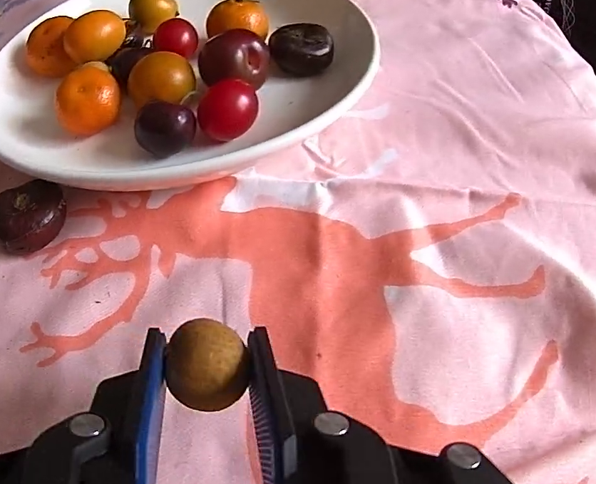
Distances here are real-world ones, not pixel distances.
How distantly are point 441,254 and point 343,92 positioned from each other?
0.303 ft

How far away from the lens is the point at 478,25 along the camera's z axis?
1.046 feet

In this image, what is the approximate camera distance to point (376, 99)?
0.249 meters

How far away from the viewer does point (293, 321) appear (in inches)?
6.67

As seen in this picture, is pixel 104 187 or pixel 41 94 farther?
pixel 41 94

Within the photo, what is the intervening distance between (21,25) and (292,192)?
1.122ft

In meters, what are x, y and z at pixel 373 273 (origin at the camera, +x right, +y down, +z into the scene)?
(0.032, 0.013, 0.182)

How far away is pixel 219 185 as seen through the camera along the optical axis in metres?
0.206

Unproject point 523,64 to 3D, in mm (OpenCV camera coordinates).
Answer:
(178, -129, 283)

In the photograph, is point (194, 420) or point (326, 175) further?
point (326, 175)

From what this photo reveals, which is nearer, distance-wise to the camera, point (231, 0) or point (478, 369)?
point (478, 369)

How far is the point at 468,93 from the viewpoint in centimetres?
25.7

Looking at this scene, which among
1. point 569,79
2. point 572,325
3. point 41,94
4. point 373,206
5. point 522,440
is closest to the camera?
point 522,440

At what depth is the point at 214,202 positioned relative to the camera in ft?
0.662

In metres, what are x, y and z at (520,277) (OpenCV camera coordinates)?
(0.101, 0.016, 0.179)

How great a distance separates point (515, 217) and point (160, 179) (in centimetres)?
16.9

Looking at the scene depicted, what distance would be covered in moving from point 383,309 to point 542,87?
217mm

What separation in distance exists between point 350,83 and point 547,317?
0.148m

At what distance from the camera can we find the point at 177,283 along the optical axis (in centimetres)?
17.7

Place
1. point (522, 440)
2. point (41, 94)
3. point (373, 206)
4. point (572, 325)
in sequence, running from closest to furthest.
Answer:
point (522, 440) < point (572, 325) < point (373, 206) < point (41, 94)

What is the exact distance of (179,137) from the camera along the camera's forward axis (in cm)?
19.9

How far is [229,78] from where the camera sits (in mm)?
219

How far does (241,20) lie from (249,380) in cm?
22.1
